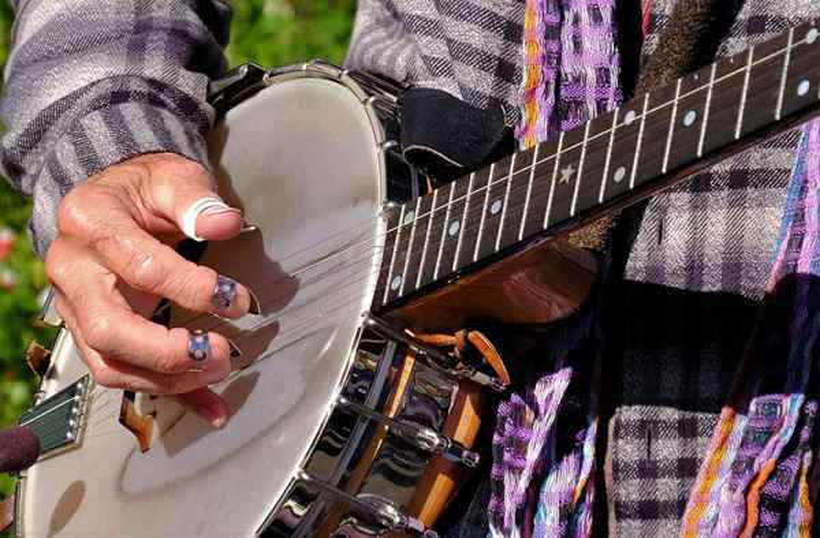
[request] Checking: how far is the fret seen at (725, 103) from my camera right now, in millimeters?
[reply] 1101
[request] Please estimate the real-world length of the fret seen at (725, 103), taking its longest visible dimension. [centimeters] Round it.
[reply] 5
